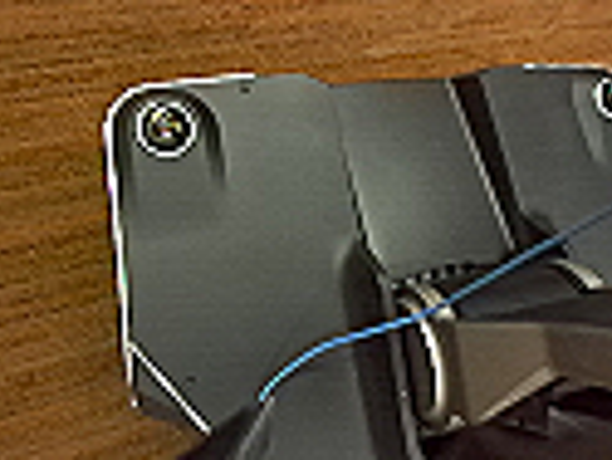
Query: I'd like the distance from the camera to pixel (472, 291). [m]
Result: 0.354 m
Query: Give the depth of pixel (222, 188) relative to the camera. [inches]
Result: 17.2 in
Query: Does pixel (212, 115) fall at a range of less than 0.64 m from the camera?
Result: Yes
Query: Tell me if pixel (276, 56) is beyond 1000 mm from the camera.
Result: No
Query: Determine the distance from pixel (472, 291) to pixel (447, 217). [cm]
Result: 16.4 cm
